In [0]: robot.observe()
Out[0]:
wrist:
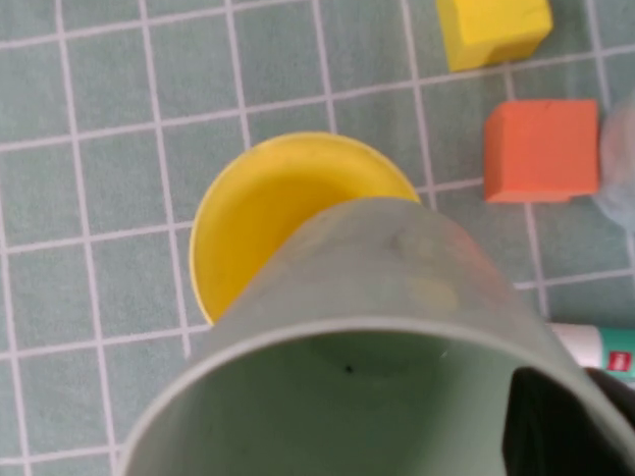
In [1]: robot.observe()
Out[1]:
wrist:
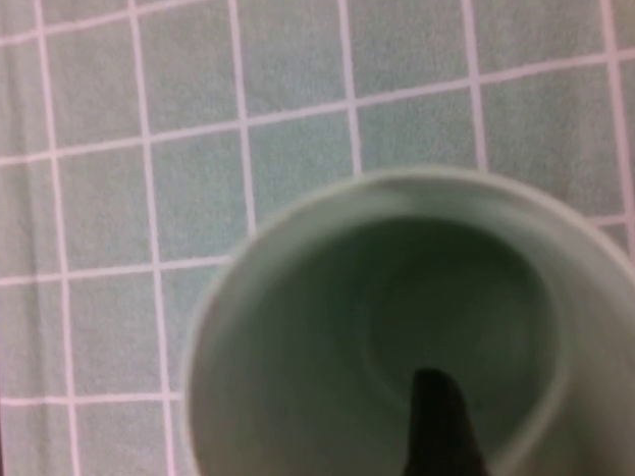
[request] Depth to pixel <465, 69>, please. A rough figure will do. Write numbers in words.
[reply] twenty centimetres
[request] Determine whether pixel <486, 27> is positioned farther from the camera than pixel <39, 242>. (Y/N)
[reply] N
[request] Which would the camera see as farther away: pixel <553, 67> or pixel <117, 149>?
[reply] pixel <117, 149>
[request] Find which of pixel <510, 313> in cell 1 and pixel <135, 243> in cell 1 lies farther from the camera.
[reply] pixel <135, 243> in cell 1
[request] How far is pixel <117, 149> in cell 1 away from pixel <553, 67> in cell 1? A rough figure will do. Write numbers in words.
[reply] sixteen centimetres
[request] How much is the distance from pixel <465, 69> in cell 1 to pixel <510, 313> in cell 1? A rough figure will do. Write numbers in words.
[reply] eight centimetres
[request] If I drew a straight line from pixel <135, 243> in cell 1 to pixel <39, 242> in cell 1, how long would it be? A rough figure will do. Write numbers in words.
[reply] four centimetres
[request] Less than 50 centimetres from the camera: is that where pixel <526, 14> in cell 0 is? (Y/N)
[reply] Y
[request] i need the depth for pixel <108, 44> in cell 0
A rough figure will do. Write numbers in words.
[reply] twenty-nine centimetres
